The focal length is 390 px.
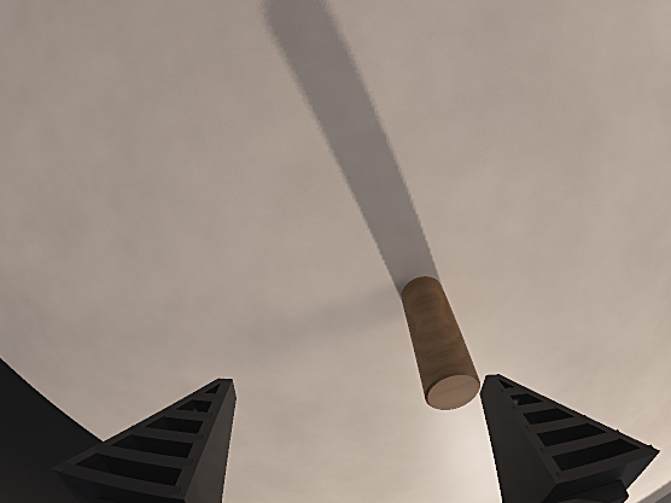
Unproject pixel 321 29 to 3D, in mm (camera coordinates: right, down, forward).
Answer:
(-5, -94, 147)

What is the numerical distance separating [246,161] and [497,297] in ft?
0.510

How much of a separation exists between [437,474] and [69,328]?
0.324 m

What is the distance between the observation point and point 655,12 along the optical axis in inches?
5.16

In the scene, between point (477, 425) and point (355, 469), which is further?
point (355, 469)

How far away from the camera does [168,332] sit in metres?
0.223

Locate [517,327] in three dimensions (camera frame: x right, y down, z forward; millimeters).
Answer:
(113, 47, 223)

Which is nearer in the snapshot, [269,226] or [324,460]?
[269,226]

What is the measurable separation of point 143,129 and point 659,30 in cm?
27.6

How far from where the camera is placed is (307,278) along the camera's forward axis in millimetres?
204

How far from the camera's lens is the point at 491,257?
0.199m

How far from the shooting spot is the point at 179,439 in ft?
0.251

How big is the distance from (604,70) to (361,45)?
0.408 ft

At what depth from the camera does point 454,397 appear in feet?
0.482

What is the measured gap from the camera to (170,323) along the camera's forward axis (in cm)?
21.9

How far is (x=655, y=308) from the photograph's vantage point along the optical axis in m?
0.221

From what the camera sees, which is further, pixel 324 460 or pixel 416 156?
pixel 324 460

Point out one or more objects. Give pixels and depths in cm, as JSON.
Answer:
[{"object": "cylinder", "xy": [438, 346], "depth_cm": 15.6}]
